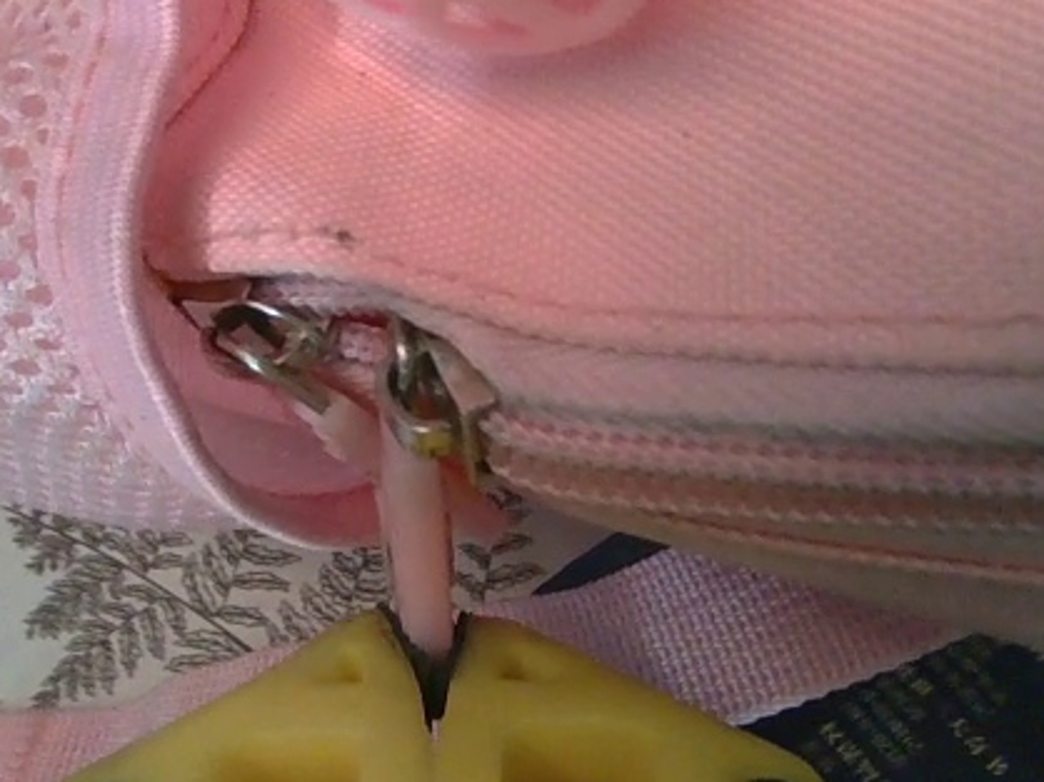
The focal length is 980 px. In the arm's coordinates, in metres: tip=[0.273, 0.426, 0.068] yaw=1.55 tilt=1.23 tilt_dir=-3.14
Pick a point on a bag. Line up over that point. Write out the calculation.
Bag: pixel (802, 276)
Where the gripper would land: (431, 673)
Gap right in the image ≈ 0.028 m
Gap up in the image ≈ 0.007 m
Image right, in the arm's axes = (cos(yaw), sin(yaw)) = (cos(1.55), sin(1.55)) = (0.021, 1.000)
Image up, in the arm's axes = (-sin(yaw), cos(yaw)) = (-1.000, 0.021)
Move = gap right · image right + gap up · image up = 0.028 · (0.021, 1.000) + 0.007 · (-1.000, 0.021) = (-0.006, 0.028) m
Target = tip + move = (0.273, 0.426) + (-0.006, 0.028) = (0.267, 0.454) m
Distance to move = √((-0.006)² + 0.028²) = 0.029 m
Lined up before moving (within 0.02 m)? 0.029 ≥ 0.02, so no
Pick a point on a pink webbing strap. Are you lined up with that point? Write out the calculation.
Pink webbing strap: pixel (743, 645)
Where the gripper would land: (431, 673)
Gap right in the image ≈ 0.037 m
Gap up in the image ≈ 0.013 m
Image right, in the arm's axes = (cos(yaw), sin(yaw)) = (cos(1.55), sin(1.55)) = (0.021, 1.000)
Image up, in the arm's axes = (-sin(yaw), cos(yaw)) = (-1.000, 0.021)
Move = gap right · image right + gap up · image up = 0.037 · (0.021, 1.000) + 0.013 · (-1.000, 0.021) = (-0.012, 0.037) m
Target = tip + move = (0.273, 0.426) + (-0.012, 0.037) = (0.261, 0.463) m
Distance to move = √((-0.012)² + 0.037²) = 0.039 m
Lined up (within 0.02 m)? 0.039 ≥ 0.02, so no
